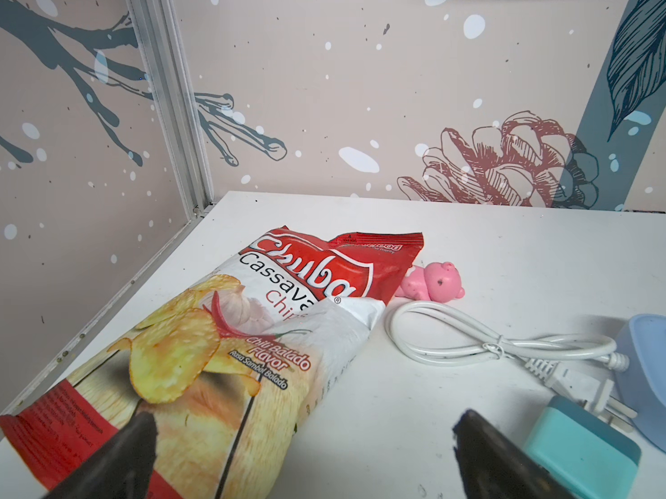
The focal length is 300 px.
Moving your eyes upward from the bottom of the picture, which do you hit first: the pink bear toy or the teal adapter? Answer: the teal adapter
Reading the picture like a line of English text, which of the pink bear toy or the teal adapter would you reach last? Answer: the teal adapter
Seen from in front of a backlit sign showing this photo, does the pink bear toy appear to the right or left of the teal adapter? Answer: left
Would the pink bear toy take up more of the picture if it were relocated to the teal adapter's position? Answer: yes
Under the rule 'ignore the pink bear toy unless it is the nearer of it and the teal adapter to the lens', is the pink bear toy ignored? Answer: yes
